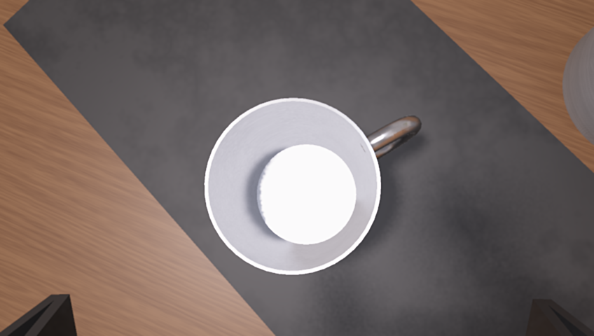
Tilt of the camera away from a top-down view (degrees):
8 deg
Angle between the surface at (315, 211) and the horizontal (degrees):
0 deg
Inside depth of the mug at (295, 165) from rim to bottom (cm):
9.5 centimetres
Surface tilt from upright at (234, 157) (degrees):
5 deg
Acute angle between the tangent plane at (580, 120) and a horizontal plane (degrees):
87 deg
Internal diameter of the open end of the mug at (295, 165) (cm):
8.5 centimetres
